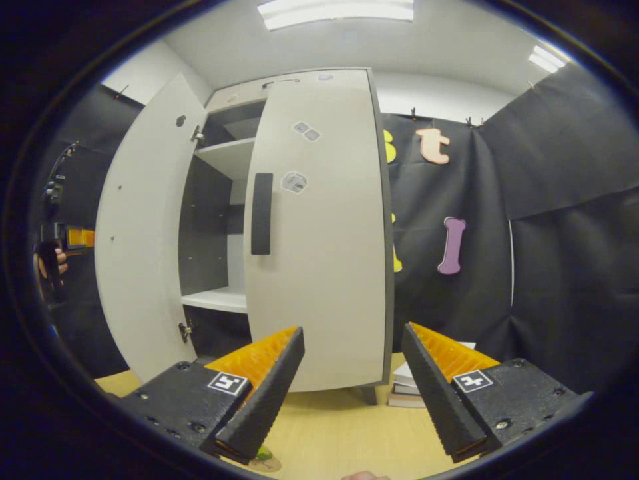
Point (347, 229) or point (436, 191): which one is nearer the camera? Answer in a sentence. In the depth comparison of point (347, 229) and point (436, 191), the closer one is point (347, 229).
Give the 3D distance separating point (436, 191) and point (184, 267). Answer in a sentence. The segment joining point (436, 191) and point (184, 267) has a length of 104.3 centimetres.
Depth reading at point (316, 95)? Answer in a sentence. From the look of it, point (316, 95) is 40.3 centimetres from the camera.
